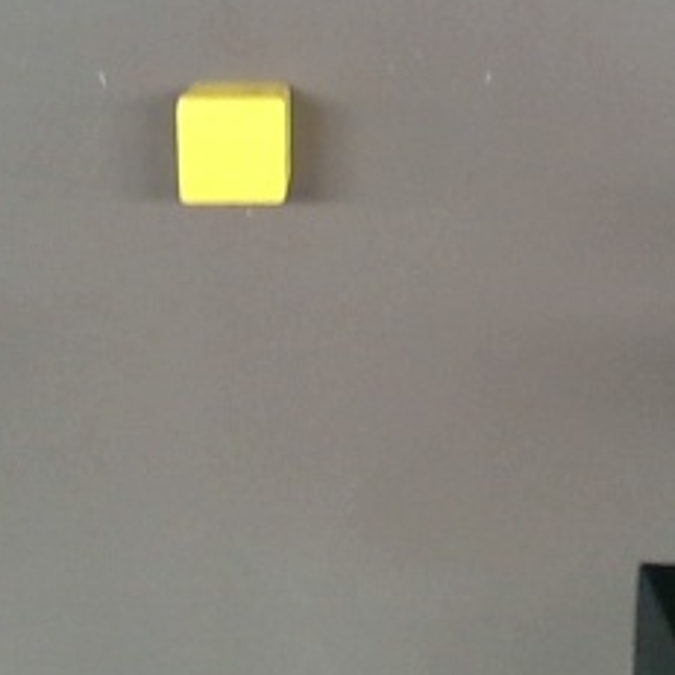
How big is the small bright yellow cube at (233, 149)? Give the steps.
Physical size: about 5.4 cm
Edge pixels: (233, 86), (233, 203)
Apparent size = 203 - 86 = 117 px
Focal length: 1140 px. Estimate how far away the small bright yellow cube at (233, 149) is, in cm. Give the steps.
Depth = focal length * physical size / apparent size = 1140 * 5.4 / 117 = 52.6 cm
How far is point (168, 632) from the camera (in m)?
0.629
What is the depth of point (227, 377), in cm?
59.7
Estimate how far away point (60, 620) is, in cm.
62.8
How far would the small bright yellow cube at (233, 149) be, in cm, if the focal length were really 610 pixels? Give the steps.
Depth = focal length * physical size / apparent size = 610 * 5.4 / 117 = 28.2 cm
